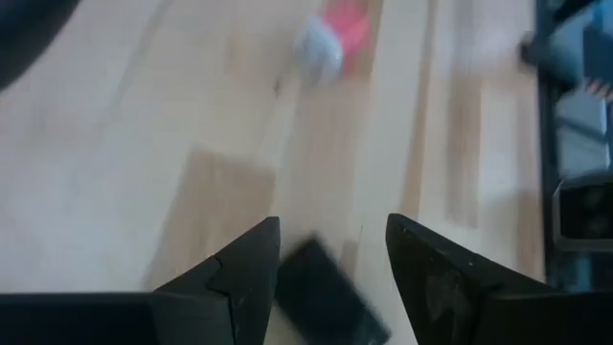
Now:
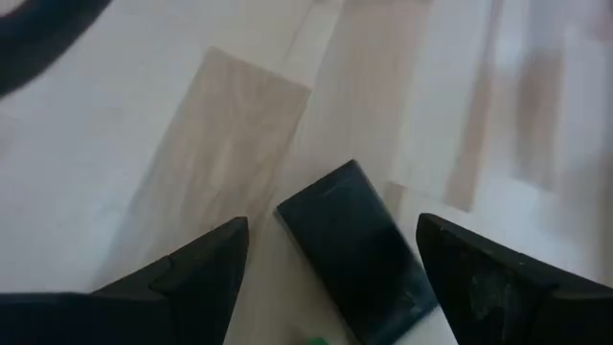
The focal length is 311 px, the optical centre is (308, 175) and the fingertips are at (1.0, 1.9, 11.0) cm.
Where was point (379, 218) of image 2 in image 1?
[338, 280]
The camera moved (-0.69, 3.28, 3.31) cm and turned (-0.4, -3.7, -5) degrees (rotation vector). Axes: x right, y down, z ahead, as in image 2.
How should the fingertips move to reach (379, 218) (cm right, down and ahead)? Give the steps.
In image 1: (338, 280)
Lens distortion: small
With the camera's turn undone = (338, 280) rotated by (0.4, 3.7, 5) degrees = (349, 281)
Parallax in y = 281 − 218 = 63 px
Pixels from centre = 281 − 175 = 106 px
Depth = (focal length × move down − pixels from centre × move ahead) ÷ parallax = (311 × 3.28 − 106 × 3.31) ÷ 63 = (1020.08 − 350.86) ÷ 63 = 669.22 ÷ 63 = 10.6 cm
Right of the camera = (x − centre x) × depth ÷ focal length = (379 − 308) × 10.6 ÷ 311 = 2.4 cm
Down from the camera = (y − centre y) × depth ÷ focal length = (218 − 175) × 10.6 ÷ 311 = 1.5 cm
From the fingertips = (right, down, depth) − fingertips = (2.4, 1.5, 10.6) − (1.0, 1.9, 11.0) = (1.4, -0.4, -0.4) cm
If I closed now, would that point be between the fingertips? yes
